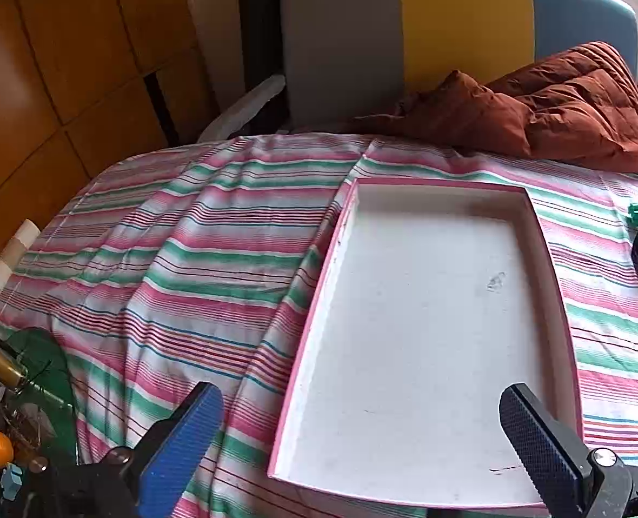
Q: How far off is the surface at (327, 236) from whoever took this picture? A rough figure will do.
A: 13 in
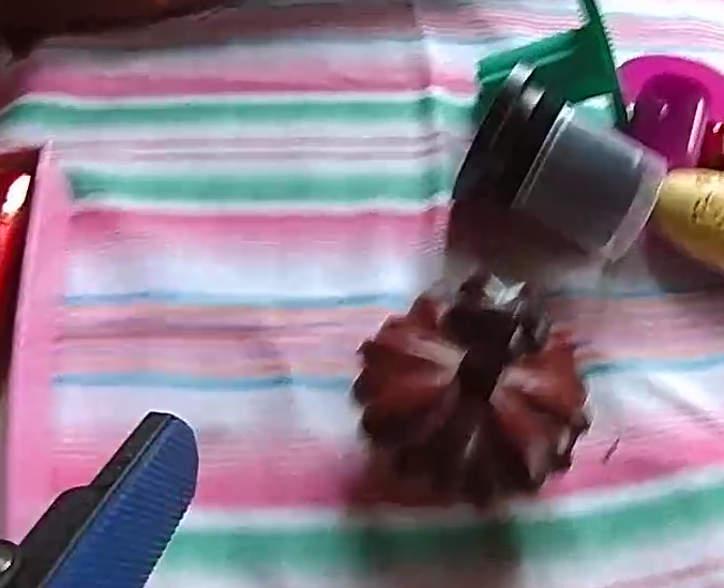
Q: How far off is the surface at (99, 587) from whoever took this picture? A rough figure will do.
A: 3 in
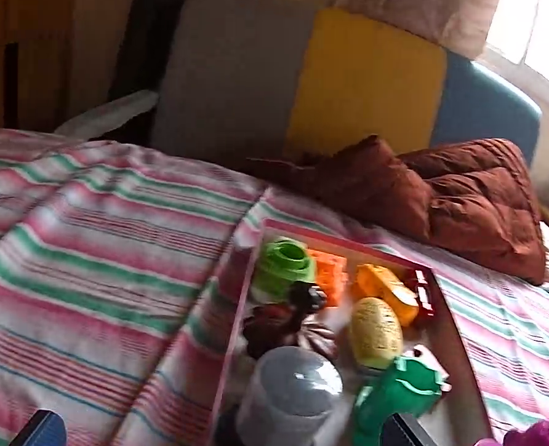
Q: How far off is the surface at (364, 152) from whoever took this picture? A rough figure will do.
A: 19 in
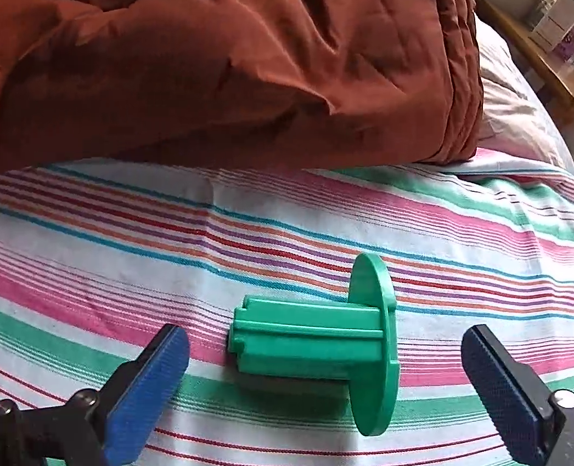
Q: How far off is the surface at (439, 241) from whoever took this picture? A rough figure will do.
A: 7 in
